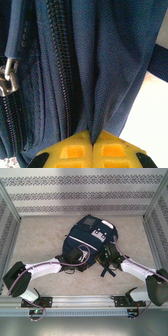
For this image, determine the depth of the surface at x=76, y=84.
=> The surface at x=76, y=84 sits 4 inches from the camera.
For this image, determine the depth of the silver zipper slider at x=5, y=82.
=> The silver zipper slider at x=5, y=82 sits 4 inches from the camera.
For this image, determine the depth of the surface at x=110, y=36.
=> The surface at x=110, y=36 sits 3 inches from the camera.
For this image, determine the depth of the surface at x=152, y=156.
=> The surface at x=152, y=156 sits 6 inches from the camera.
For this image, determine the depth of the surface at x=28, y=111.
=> The surface at x=28, y=111 sits 4 inches from the camera.
